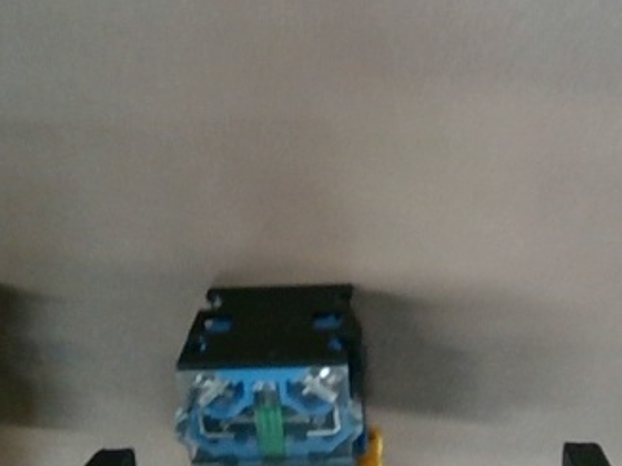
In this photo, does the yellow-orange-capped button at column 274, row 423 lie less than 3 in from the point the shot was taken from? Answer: no
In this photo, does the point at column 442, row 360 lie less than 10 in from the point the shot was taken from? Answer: yes
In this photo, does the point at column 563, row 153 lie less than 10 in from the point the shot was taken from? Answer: yes
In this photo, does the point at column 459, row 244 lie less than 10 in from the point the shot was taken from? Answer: yes
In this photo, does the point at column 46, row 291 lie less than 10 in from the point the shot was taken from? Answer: yes
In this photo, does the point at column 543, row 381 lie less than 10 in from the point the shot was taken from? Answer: yes
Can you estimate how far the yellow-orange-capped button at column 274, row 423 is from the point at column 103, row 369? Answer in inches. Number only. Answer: 2.0
